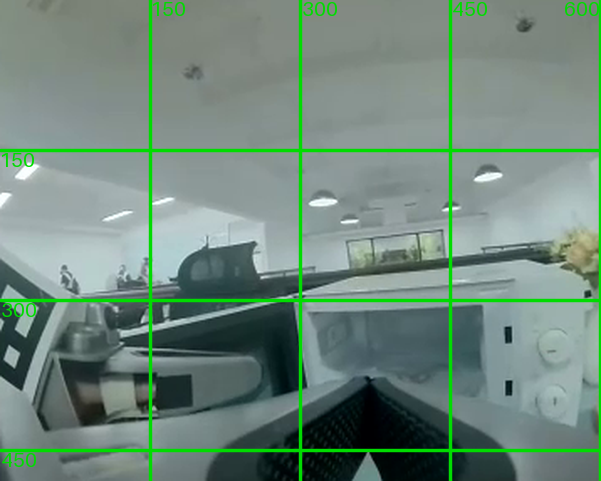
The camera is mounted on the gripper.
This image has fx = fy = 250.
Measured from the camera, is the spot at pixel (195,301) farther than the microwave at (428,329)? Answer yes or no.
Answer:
yes
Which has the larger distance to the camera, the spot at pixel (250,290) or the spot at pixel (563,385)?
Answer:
spot at pixel (250,290)
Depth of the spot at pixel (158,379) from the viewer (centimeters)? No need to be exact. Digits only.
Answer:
13
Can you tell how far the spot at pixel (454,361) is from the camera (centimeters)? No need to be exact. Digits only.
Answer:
43
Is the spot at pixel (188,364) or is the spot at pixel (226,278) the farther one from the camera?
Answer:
spot at pixel (226,278)
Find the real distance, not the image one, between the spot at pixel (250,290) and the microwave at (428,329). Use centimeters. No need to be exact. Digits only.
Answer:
52
